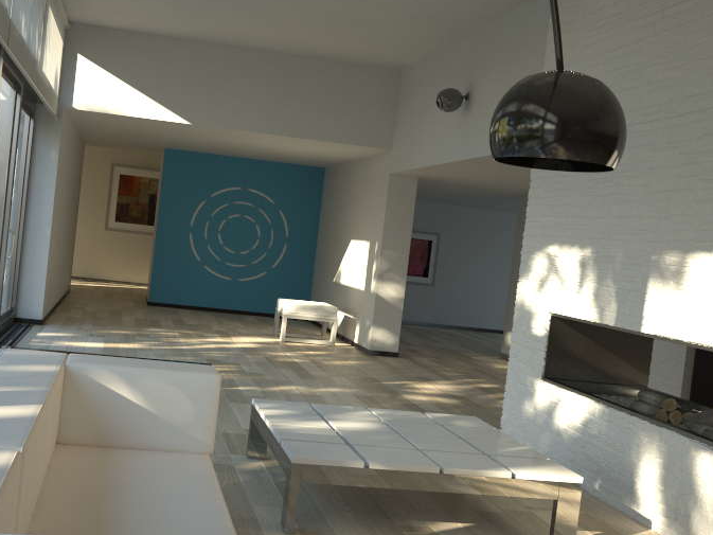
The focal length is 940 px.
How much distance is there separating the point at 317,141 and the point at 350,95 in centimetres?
59

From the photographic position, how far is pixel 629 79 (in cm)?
508

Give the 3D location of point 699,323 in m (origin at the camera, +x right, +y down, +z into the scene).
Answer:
(1.50, 0.25, 4.26)

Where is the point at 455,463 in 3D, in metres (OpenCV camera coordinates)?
(0.40, 0.81, 3.90)

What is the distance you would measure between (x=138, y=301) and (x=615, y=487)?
9.68 m

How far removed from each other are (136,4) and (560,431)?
5284 millimetres

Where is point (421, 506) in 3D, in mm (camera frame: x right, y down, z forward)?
(292, 1090, 4312)

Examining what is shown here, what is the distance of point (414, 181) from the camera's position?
399 inches

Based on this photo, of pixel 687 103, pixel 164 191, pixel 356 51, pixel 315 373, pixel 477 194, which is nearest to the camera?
pixel 687 103

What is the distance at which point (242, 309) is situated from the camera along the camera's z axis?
13200mm

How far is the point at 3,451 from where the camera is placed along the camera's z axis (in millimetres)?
1870

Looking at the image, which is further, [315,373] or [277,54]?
[277,54]

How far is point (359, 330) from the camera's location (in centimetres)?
1058

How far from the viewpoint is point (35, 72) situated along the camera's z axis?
7.01 meters

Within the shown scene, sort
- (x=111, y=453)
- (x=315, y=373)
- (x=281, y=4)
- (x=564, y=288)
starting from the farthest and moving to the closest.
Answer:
(x=315, y=373), (x=281, y=4), (x=564, y=288), (x=111, y=453)

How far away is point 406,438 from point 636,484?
46.3 inches

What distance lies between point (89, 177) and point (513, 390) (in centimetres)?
1195

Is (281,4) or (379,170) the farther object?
(379,170)

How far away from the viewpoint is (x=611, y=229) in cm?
509

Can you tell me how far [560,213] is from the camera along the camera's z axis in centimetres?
568

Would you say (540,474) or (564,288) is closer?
(540,474)

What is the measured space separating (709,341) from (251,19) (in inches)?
214

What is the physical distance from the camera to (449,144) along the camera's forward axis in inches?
325
